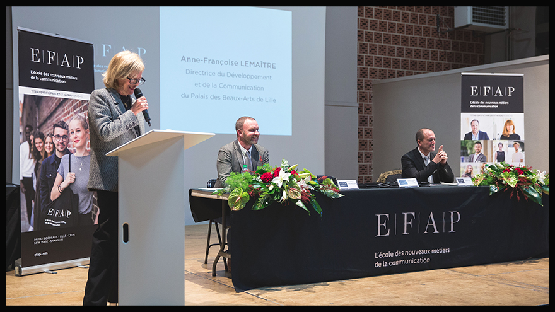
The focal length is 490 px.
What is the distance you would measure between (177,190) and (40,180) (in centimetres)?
214

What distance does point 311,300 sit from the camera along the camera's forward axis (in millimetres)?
2844

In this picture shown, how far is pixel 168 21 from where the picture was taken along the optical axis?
236 inches

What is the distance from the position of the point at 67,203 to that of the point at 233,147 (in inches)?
55.0

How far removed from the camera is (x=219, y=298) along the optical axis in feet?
9.60

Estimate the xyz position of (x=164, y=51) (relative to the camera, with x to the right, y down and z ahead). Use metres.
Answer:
(-1.37, -1.27, 5.94)

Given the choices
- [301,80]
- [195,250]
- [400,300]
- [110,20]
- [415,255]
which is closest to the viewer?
[400,300]

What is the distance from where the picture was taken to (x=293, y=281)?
10.6ft

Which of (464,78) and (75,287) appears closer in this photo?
(75,287)

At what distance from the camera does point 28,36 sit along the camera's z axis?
3.71 metres

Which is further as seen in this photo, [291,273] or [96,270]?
[291,273]

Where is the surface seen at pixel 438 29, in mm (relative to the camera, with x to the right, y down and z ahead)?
(3149, -2474, 9609)

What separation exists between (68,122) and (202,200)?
1335 millimetres

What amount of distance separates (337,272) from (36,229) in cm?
232

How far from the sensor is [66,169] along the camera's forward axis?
154 inches

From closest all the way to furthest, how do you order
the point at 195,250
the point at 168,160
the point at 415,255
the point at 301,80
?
1. the point at 168,160
2. the point at 415,255
3. the point at 195,250
4. the point at 301,80

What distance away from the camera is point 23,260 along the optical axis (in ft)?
12.1

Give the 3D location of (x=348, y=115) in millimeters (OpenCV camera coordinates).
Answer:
(1098, -624, 7578)

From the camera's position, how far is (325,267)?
3.33 metres

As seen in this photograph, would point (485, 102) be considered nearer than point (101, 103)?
No

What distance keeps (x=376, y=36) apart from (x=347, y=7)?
181cm

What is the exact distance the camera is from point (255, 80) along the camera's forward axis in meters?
6.37

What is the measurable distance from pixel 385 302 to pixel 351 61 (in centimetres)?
535
